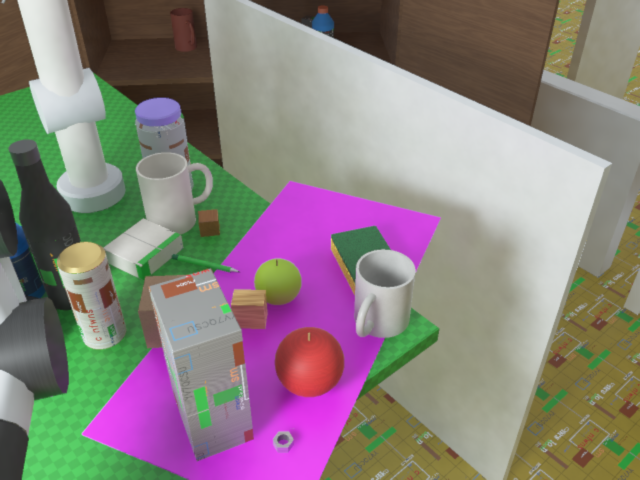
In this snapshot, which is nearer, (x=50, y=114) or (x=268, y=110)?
(x=50, y=114)

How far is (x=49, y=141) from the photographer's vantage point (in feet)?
3.89

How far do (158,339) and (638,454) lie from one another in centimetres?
125.1

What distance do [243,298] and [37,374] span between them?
0.31m

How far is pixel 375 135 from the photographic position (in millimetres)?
1263

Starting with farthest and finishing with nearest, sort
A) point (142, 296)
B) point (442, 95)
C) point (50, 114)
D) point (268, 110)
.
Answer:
1. point (268, 110)
2. point (442, 95)
3. point (50, 114)
4. point (142, 296)

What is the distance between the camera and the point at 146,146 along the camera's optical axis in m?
0.98

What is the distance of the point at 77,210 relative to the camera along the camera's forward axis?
3.313 ft

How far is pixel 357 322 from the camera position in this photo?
2.480 feet

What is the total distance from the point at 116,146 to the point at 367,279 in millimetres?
589

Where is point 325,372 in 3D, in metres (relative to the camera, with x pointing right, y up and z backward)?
(0.006, -0.143, -0.699)

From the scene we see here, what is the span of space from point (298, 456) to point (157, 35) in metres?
1.73

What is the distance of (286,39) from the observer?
1.36 m

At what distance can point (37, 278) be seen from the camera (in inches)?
33.66

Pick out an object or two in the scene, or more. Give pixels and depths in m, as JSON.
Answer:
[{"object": "nut", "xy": [283, 437], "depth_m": 0.695}]

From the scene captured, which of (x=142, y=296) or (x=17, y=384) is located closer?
(x=17, y=384)

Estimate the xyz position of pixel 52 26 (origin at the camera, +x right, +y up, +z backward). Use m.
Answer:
(-0.345, 0.276, -0.837)

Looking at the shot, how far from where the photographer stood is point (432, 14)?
171.4 cm
